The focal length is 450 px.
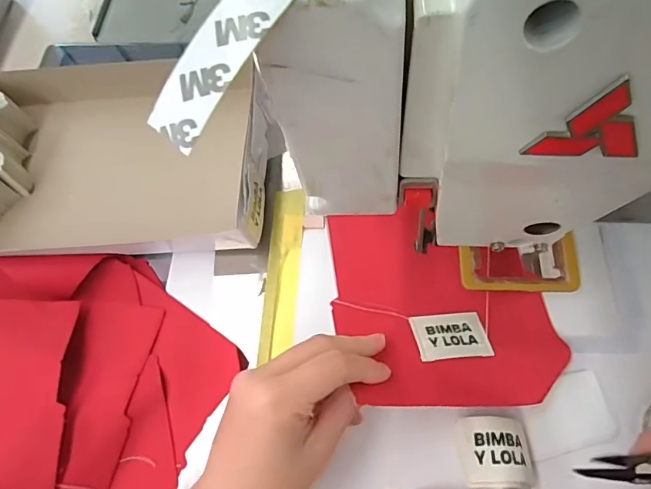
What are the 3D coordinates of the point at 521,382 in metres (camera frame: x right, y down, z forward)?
(0.125, 0.087, 0.281)

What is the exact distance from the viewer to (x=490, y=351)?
292 mm

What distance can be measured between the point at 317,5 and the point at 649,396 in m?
0.32

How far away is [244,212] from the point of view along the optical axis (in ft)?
1.05

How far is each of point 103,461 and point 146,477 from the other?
0.03 meters

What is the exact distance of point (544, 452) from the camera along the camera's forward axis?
28.2 cm

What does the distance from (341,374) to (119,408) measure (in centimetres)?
16.2

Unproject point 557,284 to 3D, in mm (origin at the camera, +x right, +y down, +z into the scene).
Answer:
(159, 27, 300)

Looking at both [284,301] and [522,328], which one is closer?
[522,328]

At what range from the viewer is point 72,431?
0.983 feet

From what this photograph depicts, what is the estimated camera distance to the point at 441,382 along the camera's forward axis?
27.5 centimetres

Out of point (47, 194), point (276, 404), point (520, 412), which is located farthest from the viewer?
point (47, 194)

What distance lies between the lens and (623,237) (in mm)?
325

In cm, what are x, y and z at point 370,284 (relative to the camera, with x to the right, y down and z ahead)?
(3.4, 2.9, 32.6)

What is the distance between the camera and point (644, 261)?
0.32 m

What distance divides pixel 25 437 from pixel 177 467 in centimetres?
9.0

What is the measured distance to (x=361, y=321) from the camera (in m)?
0.31

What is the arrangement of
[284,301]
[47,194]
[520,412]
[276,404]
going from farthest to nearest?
1. [47,194]
2. [284,301]
3. [520,412]
4. [276,404]

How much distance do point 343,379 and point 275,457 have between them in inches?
1.94

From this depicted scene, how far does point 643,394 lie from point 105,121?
0.47 m

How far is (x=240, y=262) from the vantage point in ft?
1.16

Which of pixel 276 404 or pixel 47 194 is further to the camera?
pixel 47 194
